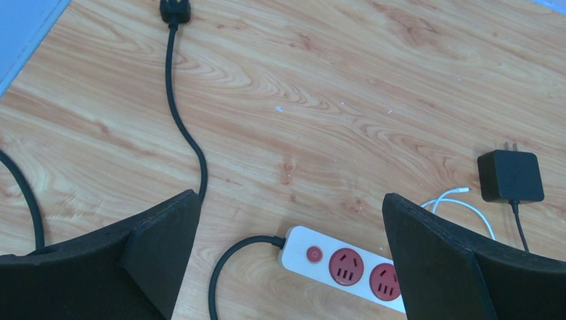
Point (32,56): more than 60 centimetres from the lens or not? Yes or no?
No
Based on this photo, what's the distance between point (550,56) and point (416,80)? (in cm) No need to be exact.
Approx. 24 centimetres
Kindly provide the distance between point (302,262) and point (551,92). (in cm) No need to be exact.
Approx. 46 centimetres
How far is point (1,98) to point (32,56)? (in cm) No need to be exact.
Approx. 6 centimetres
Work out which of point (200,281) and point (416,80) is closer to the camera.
Point (200,281)
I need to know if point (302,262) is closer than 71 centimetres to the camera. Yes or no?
Yes
